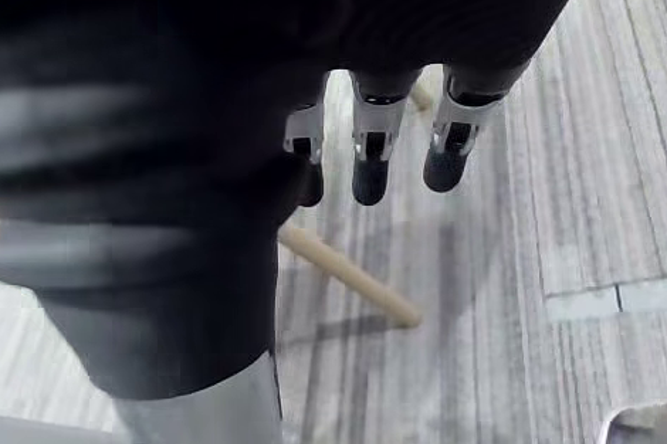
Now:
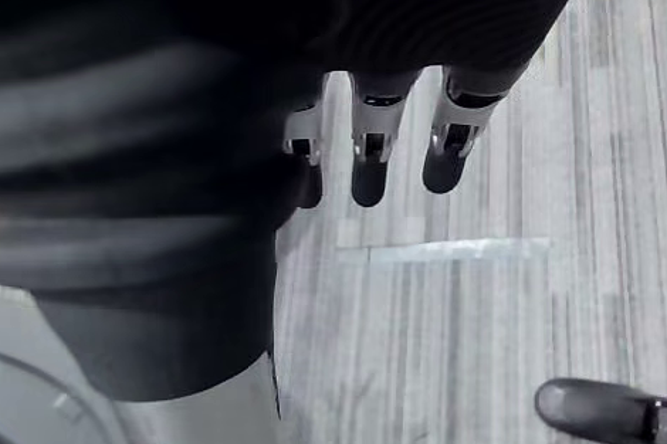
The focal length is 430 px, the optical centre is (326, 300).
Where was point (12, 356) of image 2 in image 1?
out of view
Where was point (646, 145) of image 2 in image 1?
out of view
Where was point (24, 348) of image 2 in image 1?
out of view
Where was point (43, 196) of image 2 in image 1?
on the gripper
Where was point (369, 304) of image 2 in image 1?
[647, 385]
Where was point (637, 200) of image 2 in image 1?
out of view
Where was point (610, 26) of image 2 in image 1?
out of view
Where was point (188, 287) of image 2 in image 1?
on the gripper
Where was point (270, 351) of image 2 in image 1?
on the gripper
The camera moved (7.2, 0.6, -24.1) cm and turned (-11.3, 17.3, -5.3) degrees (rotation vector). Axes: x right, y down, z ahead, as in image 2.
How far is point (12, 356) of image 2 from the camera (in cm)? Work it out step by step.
Match in image 1: out of view, so can't triangulate
Estimated depth ≈ 38.6 cm
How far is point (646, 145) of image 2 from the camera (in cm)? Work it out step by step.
Match in image 1: out of view, so can't triangulate
Estimated depth ≈ 56.9 cm
